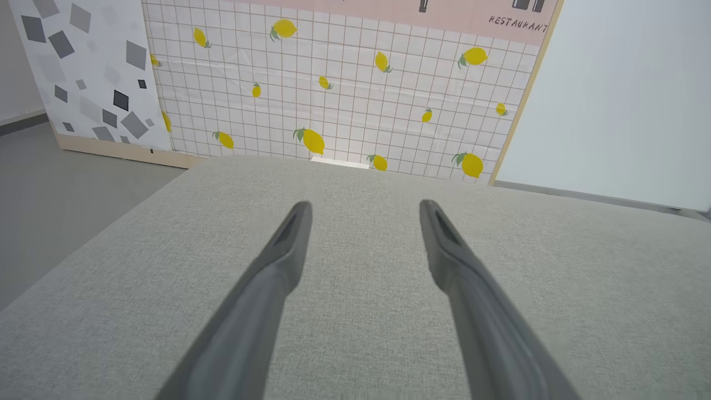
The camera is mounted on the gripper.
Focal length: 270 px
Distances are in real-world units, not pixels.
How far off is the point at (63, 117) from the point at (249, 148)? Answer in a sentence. The distance separating the point at (249, 148) and the point at (63, 117) is roughly 76.9 cm.
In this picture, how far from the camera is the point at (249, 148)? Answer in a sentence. Looking through the camera, the point at (249, 148) is about 101.8 cm away.
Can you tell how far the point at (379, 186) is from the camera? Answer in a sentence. The camera sees the point at (379, 186) at a depth of 43.3 cm.
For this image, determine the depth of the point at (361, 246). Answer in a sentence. In camera coordinates, the point at (361, 246) has a depth of 30.3 cm.
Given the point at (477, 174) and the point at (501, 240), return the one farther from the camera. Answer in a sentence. In this photo, of the point at (477, 174) and the point at (501, 240), the more distant one is the point at (477, 174).
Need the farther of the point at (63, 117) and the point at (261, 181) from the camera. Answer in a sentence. Measured from the camera, the farther of the point at (63, 117) and the point at (261, 181) is the point at (63, 117).
